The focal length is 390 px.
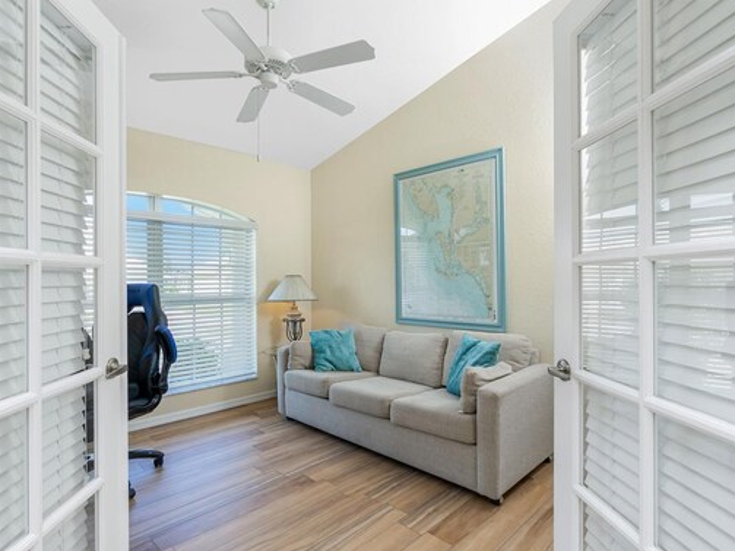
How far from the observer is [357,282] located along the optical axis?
4.19 meters

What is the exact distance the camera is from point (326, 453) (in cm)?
282

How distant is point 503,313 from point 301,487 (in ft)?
6.45

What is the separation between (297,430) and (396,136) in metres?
2.89

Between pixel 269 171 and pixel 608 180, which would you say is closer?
pixel 608 180

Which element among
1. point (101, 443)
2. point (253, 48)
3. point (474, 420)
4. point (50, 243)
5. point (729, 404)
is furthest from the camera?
point (474, 420)

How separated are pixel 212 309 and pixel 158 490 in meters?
1.83

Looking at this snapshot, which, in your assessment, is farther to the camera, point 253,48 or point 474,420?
point 474,420

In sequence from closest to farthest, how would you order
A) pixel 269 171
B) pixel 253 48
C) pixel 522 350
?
pixel 253 48 < pixel 522 350 < pixel 269 171

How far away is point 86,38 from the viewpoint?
1103 millimetres

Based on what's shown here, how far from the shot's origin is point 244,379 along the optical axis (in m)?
3.95

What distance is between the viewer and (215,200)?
3.75 metres

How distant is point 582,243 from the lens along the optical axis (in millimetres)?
1175

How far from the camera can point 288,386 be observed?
11.2ft

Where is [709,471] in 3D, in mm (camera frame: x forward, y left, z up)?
(789, -652, -377)

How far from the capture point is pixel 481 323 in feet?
10.8

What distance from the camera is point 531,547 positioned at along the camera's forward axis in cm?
184

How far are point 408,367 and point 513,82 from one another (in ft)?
7.90

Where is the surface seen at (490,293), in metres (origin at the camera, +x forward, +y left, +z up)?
(3.26, -0.98, -0.15)

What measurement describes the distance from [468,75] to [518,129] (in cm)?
71

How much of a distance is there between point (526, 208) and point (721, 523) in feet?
8.50

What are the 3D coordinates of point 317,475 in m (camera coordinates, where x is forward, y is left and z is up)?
(2.48, 0.33, -1.30)

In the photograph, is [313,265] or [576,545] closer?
[576,545]
